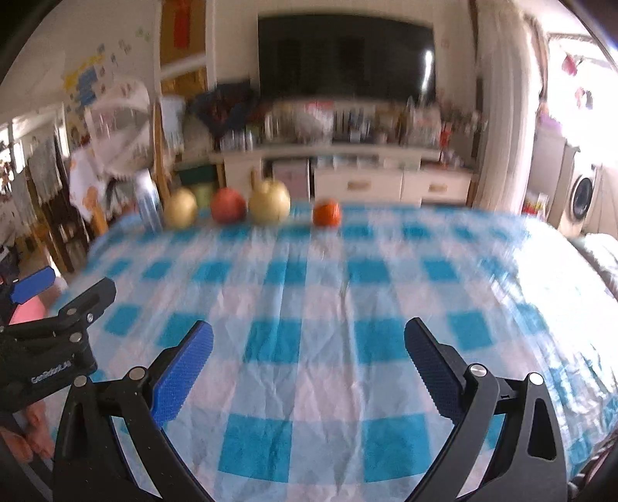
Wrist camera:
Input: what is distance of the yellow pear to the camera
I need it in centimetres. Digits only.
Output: 42.3
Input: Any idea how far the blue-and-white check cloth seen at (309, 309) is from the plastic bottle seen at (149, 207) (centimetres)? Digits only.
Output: 41.4
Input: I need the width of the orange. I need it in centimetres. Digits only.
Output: 5.1
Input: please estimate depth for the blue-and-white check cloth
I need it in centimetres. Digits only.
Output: 26.6
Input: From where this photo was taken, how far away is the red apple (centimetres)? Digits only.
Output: 42.9
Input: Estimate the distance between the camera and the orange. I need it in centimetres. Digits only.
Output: 40.4
